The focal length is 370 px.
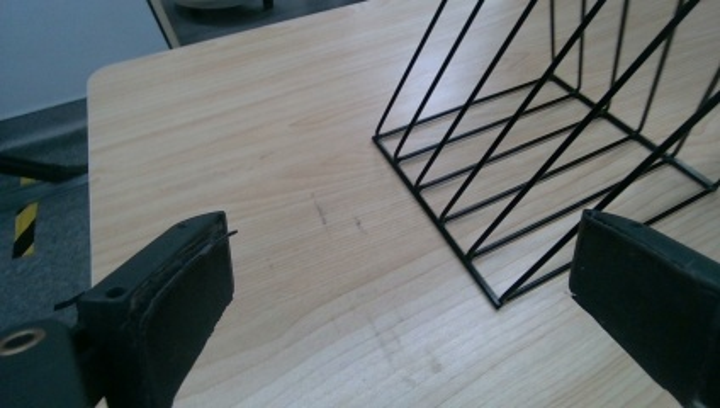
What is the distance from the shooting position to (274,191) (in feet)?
0.898

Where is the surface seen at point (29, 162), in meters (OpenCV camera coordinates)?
(-0.922, -0.117, 1.020)

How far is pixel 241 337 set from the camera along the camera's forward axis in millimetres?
211

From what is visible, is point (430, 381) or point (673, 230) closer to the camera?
point (430, 381)

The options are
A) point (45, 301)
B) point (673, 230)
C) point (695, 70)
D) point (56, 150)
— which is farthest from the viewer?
point (56, 150)

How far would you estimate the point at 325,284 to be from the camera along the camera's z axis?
22.8 centimetres

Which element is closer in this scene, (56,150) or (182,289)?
(182,289)

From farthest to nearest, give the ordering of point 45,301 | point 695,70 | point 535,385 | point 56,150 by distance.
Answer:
1. point 56,150
2. point 45,301
3. point 695,70
4. point 535,385

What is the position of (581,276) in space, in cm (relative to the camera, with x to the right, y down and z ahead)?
(4.7, 1.5, 7.7)

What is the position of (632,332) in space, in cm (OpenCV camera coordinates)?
(4.9, 2.3, 6.6)

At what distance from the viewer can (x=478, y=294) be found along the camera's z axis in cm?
22.1

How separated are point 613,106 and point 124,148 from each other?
42.0 cm

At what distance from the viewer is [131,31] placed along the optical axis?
1.155m

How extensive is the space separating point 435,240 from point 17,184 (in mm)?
1425

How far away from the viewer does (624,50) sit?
0.374 meters

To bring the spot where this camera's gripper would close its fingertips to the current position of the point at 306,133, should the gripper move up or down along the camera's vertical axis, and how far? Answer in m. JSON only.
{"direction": "up", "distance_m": 0.067}

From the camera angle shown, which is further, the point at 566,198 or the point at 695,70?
the point at 695,70

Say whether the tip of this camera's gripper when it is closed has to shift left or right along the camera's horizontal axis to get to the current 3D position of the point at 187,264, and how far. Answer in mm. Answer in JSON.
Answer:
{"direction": "left", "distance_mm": 44}

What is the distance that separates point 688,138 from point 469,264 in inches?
8.90

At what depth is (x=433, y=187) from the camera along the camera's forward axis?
271 mm

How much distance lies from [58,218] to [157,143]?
1.023m

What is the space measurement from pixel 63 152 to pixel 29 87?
20.7cm

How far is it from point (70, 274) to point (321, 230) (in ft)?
3.325

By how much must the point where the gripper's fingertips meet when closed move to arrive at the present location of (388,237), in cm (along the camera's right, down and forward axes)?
(0.9, 1.4, 13.4)

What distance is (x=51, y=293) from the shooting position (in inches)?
35.97

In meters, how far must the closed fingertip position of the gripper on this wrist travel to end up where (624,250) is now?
0.061

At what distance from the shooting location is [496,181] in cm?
27.3
